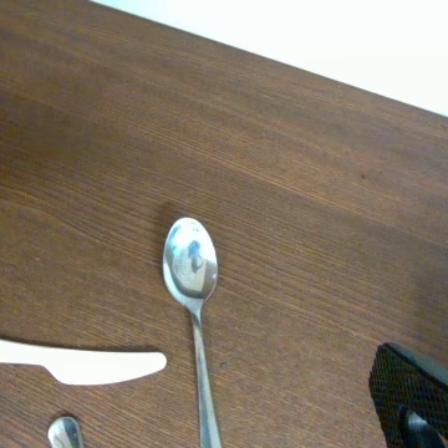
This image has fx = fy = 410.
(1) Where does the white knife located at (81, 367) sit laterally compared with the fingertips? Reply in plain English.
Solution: From here, 7.0 cm to the left.
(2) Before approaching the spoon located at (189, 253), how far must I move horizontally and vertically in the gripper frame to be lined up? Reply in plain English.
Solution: It's 0.4 cm to the right and 7.6 cm down.
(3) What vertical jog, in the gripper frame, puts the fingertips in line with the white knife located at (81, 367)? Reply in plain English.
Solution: You'd move 13.7 cm down.
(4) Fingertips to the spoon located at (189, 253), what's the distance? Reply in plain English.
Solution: Estimated at 20.1 cm.
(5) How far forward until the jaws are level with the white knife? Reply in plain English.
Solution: I'd say 13.4 cm.
